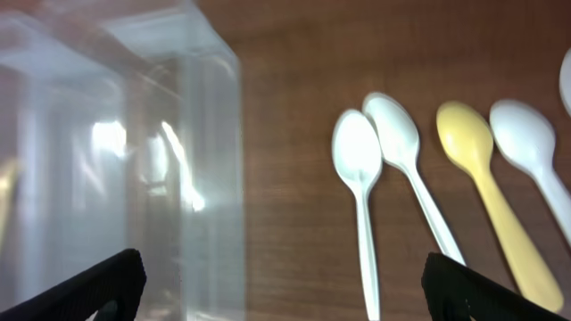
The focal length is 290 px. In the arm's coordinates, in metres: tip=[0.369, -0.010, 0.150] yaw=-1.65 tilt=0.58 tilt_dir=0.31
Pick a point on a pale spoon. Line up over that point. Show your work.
Pale spoon: pixel (358, 157)
Going straight down, the gripper lands at: (328, 218)
Error right in the picture ≈ 0.025 m
Error up in the picture ≈ 0.051 m
Picture right, in the arm's axes = (cos(yaw), sin(yaw)) = (cos(-1.65), sin(-1.65)) = (-0.079, -0.997)
Picture up, in the arm's axes = (-sin(yaw), cos(yaw)) = (0.997, -0.079)
Move = error right · picture right + error up · picture up = 0.025 · (-0.079, -0.997) + 0.051 · (0.997, -0.079) = (0.049, -0.029) m
Goal = tip + move = (0.369, -0.010) + (0.049, -0.029) = (0.418, -0.039) m
Distance to move = √(0.049² + (-0.029)²) = 0.057 m
Lined up before moving (within 0.02 m)? 0.057 ≥ 0.02, so no
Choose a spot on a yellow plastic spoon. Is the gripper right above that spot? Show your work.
Yellow plastic spoon: pixel (465, 133)
Going straight down, the gripper lands at: (328, 218)
Error right in the picture ≈ 0.105 m
Error up in the picture ≈ 0.068 m
Picture right, in the arm's axes = (cos(yaw), sin(yaw)) = (cos(-1.65), sin(-1.65)) = (-0.079, -0.997)
Picture up, in the arm's axes = (-sin(yaw), cos(yaw)) = (0.997, -0.079)
Move = error right · picture right + error up · picture up = 0.105 · (-0.079, -0.997) + 0.068 · (0.997, -0.079) = (0.060, -0.110) m
Goal = tip + move = (0.369, -0.010) + (0.060, -0.110) = (0.429, -0.120) m
Distance to move = √(0.060² + (-0.110)²) = 0.125 m
Lined up (within 0.02 m)? 0.125 ≥ 0.02, so no
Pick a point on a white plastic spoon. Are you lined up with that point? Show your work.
White plastic spoon: pixel (397, 132)
Going straight down, the gripper lands at: (328, 218)
Error right in the picture ≈ 0.057 m
Error up in the picture ≈ 0.071 m
Picture right, in the arm's axes = (cos(yaw), sin(yaw)) = (cos(-1.65), sin(-1.65)) = (-0.079, -0.997)
Picture up, in the arm's axes = (-sin(yaw), cos(yaw)) = (0.997, -0.079)
Move = error right · picture right + error up · picture up = 0.057 · (-0.079, -0.997) + 0.071 · (0.997, -0.079) = (0.066, -0.062) m
Goal = tip + move = (0.369, -0.010) + (0.066, -0.062) = (0.435, -0.072) m
Distance to move = √(0.066² + (-0.062)²) = 0.091 m
Lined up (within 0.02 m)? 0.091 ≥ 0.02, so no
